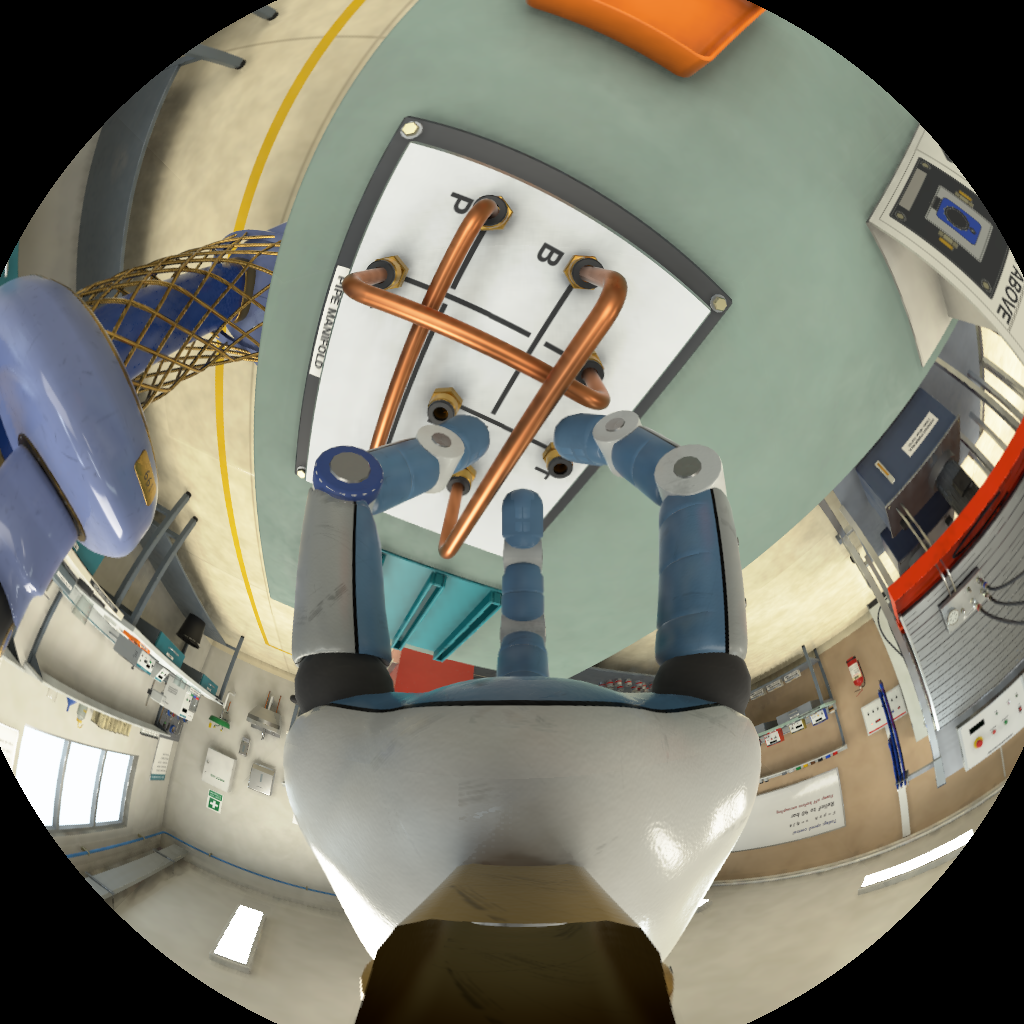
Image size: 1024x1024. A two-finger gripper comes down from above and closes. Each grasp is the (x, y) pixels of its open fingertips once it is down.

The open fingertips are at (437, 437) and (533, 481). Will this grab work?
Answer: Yes

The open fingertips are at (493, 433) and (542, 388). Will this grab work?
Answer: No

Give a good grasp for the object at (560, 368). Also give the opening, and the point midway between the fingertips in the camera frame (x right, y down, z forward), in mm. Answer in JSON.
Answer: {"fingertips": [[484, 397], [547, 425]], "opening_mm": 31, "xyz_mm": [2, -44, 144]}

